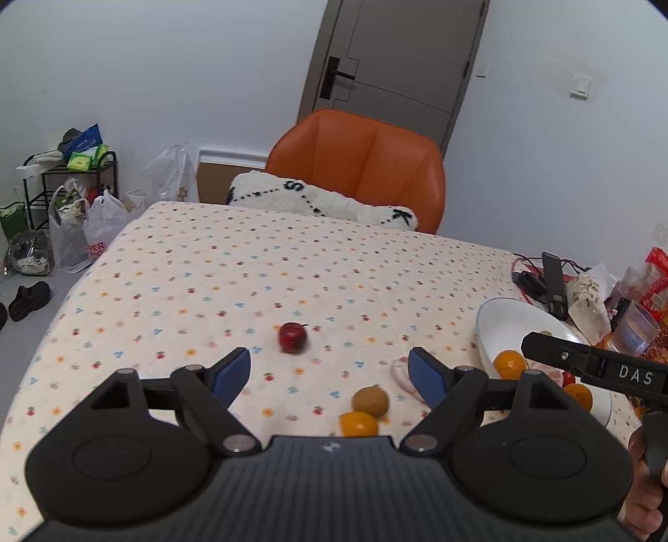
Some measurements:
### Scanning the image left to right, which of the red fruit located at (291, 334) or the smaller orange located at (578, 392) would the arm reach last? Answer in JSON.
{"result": "the smaller orange"}

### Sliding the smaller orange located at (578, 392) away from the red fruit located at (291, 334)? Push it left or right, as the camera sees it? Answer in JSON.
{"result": "right"}

